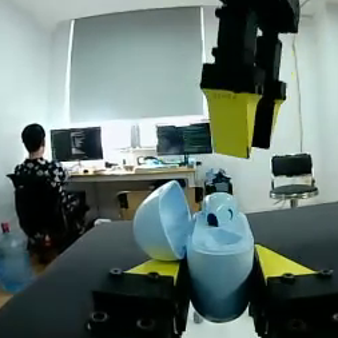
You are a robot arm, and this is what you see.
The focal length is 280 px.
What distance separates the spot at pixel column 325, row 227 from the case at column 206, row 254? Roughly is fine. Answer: 0.5 m
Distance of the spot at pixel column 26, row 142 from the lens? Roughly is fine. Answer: 1.9 m
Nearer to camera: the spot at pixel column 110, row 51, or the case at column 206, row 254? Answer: The case at column 206, row 254
